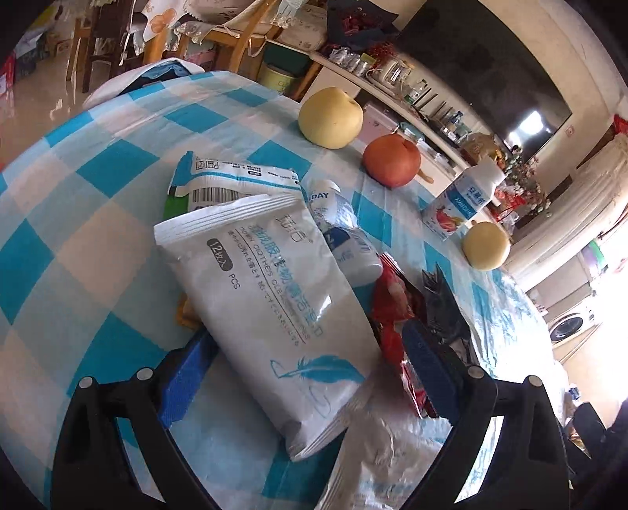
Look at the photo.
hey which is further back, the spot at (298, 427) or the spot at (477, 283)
spot at (477, 283)
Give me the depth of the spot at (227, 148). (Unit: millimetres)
202
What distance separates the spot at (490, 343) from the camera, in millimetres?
246
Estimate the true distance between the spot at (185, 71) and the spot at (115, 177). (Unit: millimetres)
276
